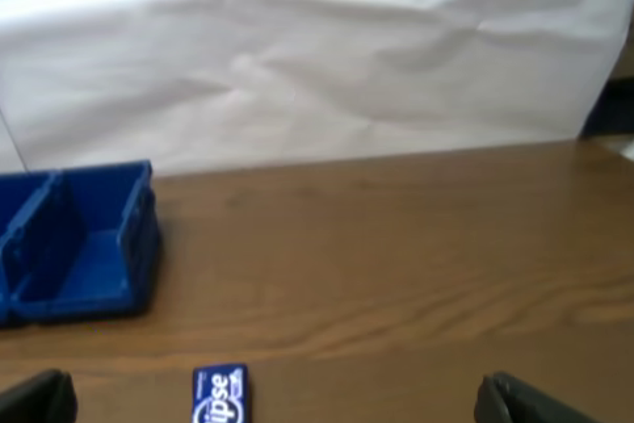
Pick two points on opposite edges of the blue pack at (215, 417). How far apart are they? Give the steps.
Physical size: about 3.5 cm
Opposite edges: (192, 417), (247, 417)
Apparent size = 247 - 192 = 55 px
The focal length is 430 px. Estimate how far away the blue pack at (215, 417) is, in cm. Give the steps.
Depth = focal length * physical size / apparent size = 430 * 3.5 / 55 = 27.4 cm
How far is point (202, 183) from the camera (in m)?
0.599
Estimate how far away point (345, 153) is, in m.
0.626
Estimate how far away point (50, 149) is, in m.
0.573
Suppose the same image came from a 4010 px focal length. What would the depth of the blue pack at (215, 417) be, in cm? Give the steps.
Depth = focal length * physical size / apparent size = 4010 * 3.5 / 55 = 255.2 cm
